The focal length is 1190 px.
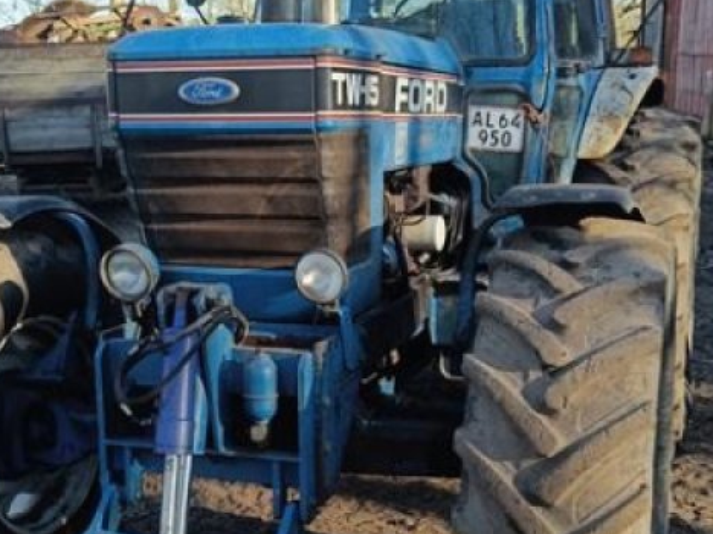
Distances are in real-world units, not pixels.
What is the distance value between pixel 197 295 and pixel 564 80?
7.12 feet

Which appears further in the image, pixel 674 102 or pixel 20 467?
pixel 674 102

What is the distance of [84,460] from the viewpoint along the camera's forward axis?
393 centimetres

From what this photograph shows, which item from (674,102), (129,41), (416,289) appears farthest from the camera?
(674,102)

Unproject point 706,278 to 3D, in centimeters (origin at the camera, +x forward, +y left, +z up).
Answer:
(954, -278, -10)

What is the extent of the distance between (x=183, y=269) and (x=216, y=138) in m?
0.45

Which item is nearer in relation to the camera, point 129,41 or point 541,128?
point 129,41

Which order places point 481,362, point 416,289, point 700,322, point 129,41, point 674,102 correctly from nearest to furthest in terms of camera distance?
point 481,362 < point 129,41 < point 416,289 < point 700,322 < point 674,102

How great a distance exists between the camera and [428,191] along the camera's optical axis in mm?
4383

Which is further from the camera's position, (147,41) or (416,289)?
(416,289)

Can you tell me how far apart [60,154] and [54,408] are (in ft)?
24.0

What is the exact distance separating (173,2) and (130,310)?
23271 mm

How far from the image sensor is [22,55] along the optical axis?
1101 centimetres

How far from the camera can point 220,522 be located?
4497 millimetres

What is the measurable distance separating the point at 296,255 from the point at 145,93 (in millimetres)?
649

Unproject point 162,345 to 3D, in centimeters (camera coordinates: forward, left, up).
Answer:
(328, 54, -22)

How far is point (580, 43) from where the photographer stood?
5146mm

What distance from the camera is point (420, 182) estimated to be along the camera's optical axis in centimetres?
425

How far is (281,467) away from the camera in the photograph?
3422 millimetres

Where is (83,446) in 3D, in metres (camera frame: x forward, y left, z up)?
(3.86, 0.90, -0.59)

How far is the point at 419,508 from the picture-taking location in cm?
465

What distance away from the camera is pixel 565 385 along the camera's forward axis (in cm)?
286

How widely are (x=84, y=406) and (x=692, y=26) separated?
23464 mm
